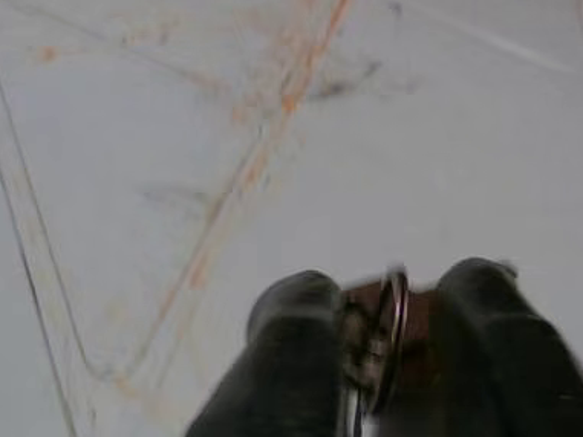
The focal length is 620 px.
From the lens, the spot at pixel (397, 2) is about 25.5cm away.
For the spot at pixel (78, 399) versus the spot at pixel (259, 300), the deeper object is the spot at pixel (259, 300).
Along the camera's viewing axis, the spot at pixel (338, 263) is 13.7cm out.
